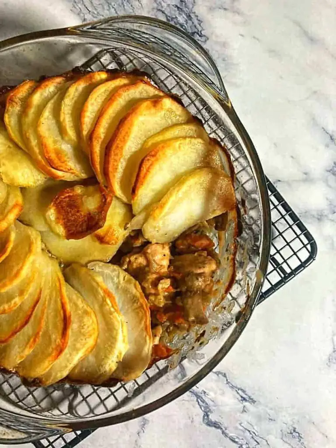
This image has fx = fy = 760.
Are the camera and the chunk of cooked chicken seen at (151, 272) separated by more than 0.2 m? Answer in JSON.
Answer:
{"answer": true}
Compared with the diced chicken piece seen at (194, 263), is the point at (280, 326) closer to the camera? Answer in JSON.
Answer:
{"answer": false}
Is the point at (126, 262) farther from the camera than the point at (272, 147), or is it the other way around? Answer in JSON.
Answer:
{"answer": "point at (272, 147)"}
Length of the straight line joining the chunk of cooked chicken seen at (151, 272) and the point at (280, 326)? Give it in m. Answer in JSON.
Answer:
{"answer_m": 0.130}
Give the depth of the golden browned potato slice seen at (51, 327) relative to the camera. Give it in m. Answer in JSON.
Answer:
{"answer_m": 0.407}
